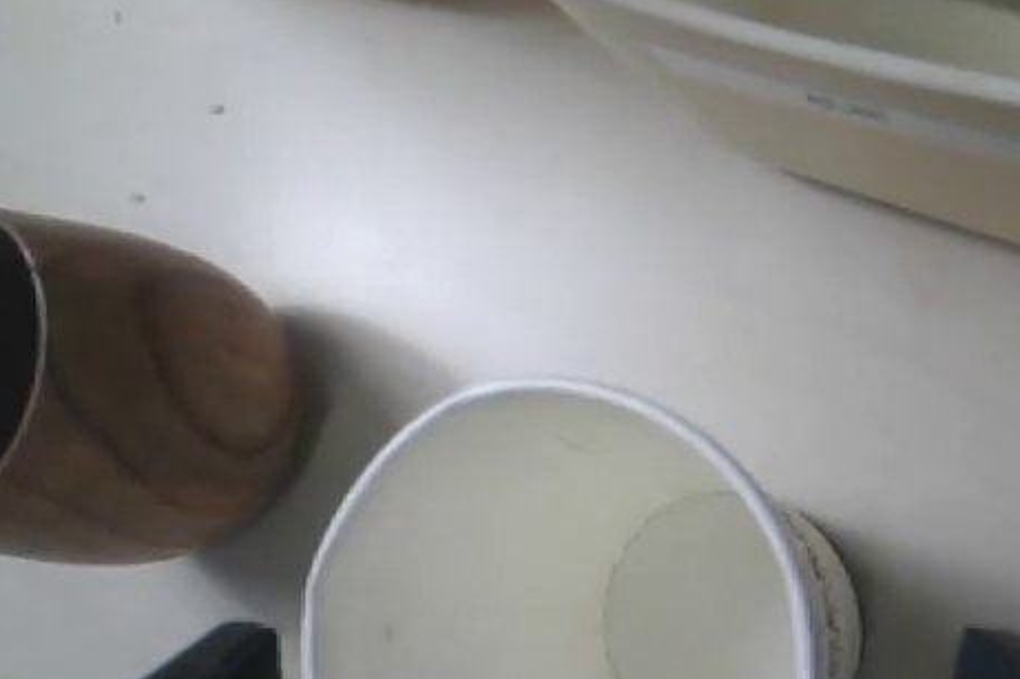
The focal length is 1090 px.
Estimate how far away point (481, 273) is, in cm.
26.0
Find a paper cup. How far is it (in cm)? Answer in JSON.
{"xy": [583, 651], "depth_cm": 22.3}
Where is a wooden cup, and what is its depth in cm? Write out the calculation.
Position in the image: (111, 403)
Opposite edges: (110, 231), (110, 562)
Apparent size = 562 - 231 = 331 px
Real size ≈ 7.0 cm
Distance = focal length · real size / apparent size = 1090 · 7.0 / 331 = 23.1 cm
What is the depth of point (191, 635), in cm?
28.0
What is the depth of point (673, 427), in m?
0.142
